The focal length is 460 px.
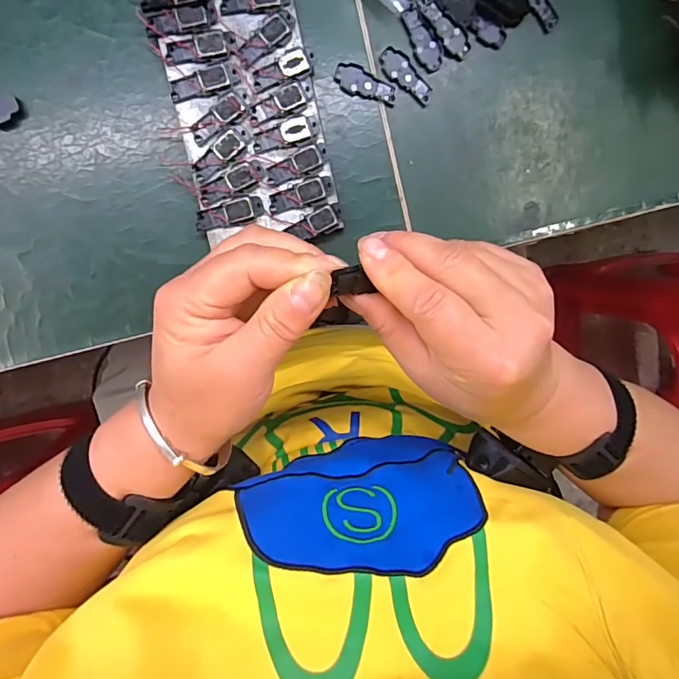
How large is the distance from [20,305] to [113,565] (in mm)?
153

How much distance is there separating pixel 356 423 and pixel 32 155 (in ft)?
0.81

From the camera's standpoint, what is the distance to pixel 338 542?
22.6 centimetres

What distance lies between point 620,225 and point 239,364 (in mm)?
1185

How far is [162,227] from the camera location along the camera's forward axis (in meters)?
0.27

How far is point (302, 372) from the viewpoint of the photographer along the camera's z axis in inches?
15.32

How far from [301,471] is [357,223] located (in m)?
0.15

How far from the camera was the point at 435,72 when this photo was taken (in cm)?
28.1

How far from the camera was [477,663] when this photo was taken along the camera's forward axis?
0.671 ft

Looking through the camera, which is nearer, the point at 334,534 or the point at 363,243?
the point at 363,243

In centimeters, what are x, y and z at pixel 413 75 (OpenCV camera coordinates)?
(4.6, -16.3, 27.8)

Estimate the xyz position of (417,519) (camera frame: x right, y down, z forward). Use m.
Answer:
(0.040, 0.091, 0.237)

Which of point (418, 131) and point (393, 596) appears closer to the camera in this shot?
point (393, 596)

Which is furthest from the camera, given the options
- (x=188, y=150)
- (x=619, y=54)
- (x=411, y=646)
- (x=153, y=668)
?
(x=619, y=54)

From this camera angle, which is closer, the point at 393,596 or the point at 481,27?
the point at 393,596

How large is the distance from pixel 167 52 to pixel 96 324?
0.518 feet

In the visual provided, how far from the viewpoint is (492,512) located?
0.788 ft

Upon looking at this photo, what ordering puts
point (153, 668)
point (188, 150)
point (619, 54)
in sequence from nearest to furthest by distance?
point (153, 668)
point (188, 150)
point (619, 54)

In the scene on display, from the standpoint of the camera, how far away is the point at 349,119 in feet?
0.91

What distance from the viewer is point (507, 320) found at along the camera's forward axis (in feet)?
0.61

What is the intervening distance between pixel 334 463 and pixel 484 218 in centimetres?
17.9

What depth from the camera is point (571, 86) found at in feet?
0.96

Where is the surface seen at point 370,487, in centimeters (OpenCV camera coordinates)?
(1.7, 7.9, 25.0)
